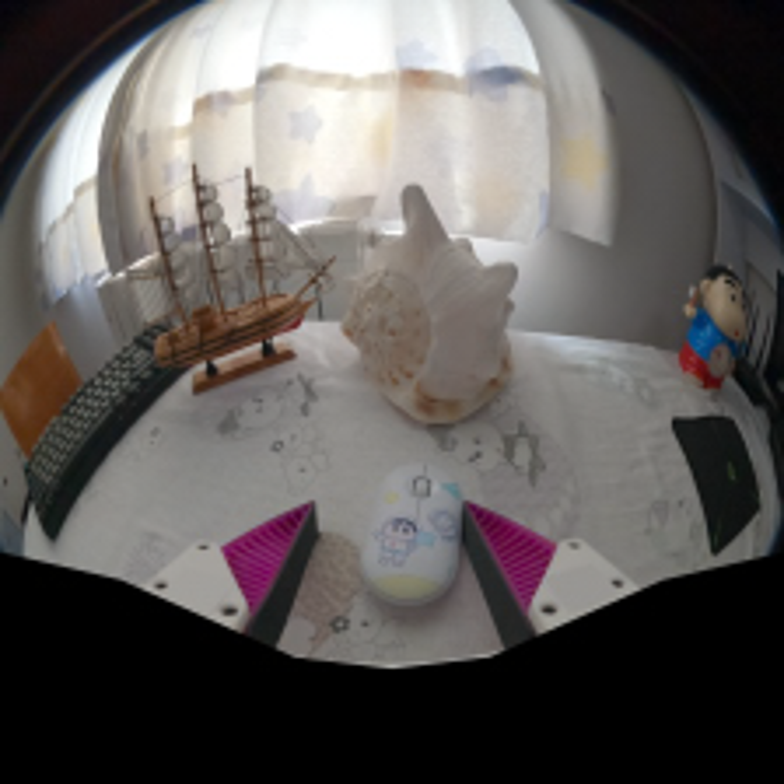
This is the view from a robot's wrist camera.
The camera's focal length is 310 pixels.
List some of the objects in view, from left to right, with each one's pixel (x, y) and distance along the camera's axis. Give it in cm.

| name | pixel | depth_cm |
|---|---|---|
| wooden model sailing ship | [208, 330] | 27.0 |
| white conch shell | [425, 316] | 24.6 |

